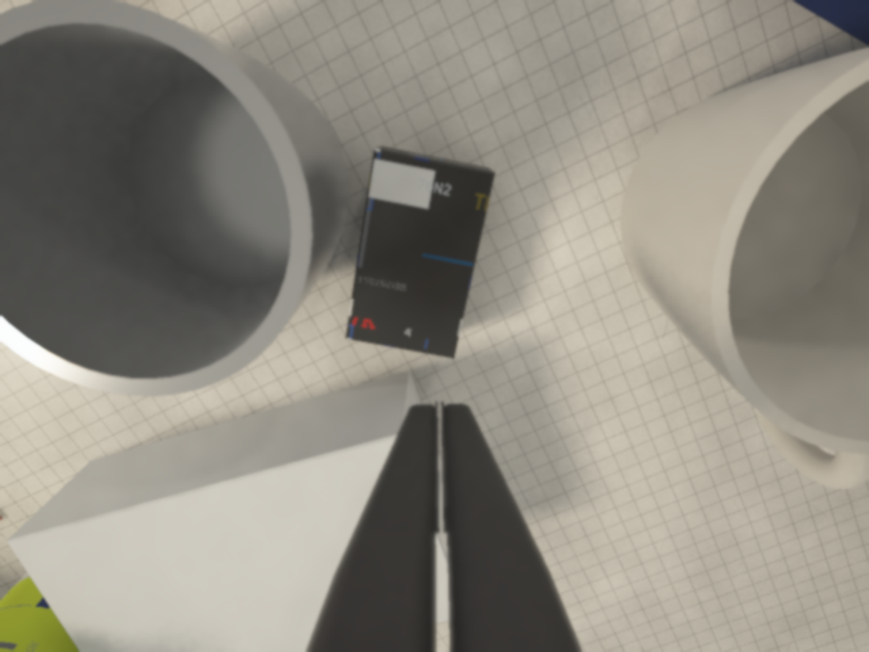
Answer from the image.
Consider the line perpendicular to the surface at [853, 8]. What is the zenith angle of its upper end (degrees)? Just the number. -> 90
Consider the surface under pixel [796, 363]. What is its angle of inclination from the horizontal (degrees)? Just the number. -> 86
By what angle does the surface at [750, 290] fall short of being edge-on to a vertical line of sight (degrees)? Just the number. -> 90
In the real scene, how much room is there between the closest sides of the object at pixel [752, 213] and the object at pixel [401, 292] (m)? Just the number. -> 0.049
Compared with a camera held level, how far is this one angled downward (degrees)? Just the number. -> 71
